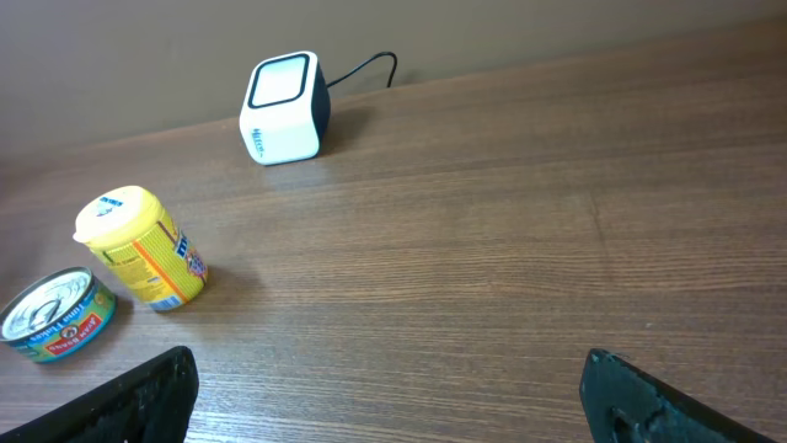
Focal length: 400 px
Prompt: In the real world, how wide is the yellow canister at x=129, y=233?
Response: Approximately 2.3 in

Prompt: How long is the yellow canister at x=129, y=233, as best you can tell?
Response: Approximately 4.0 in

